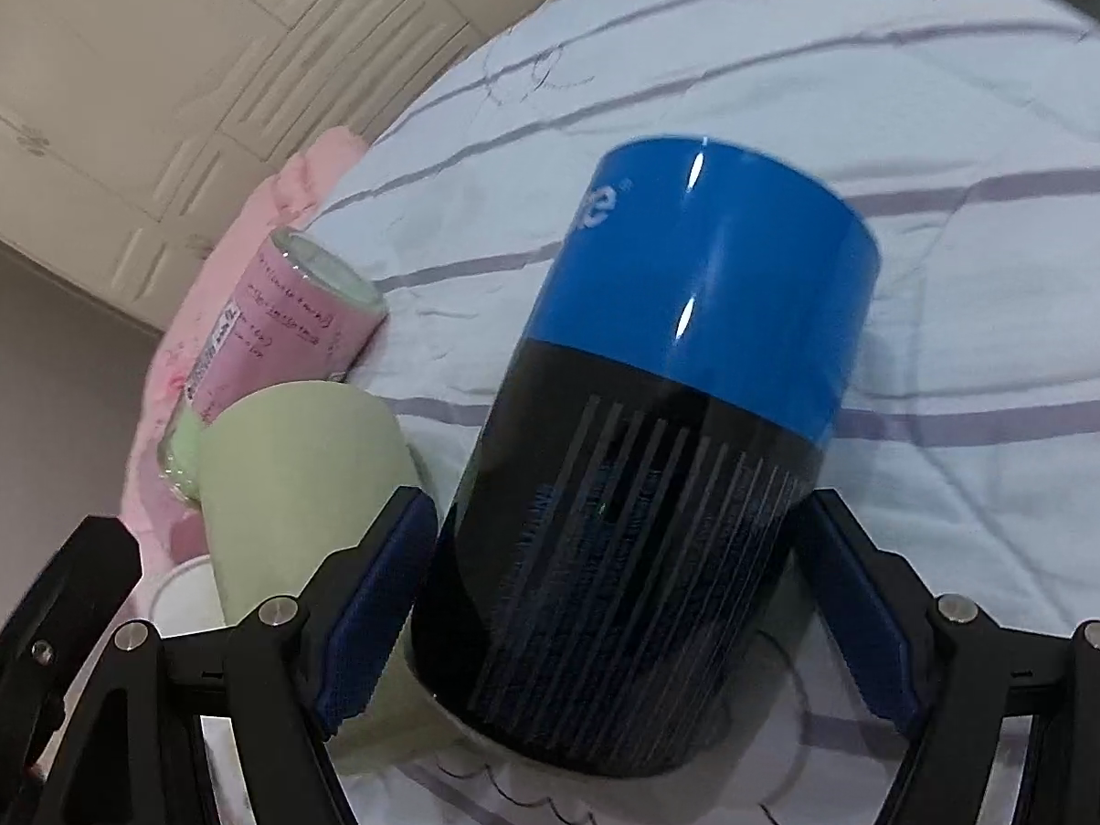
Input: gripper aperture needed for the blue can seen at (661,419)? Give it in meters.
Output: Approx. 0.054 meters.
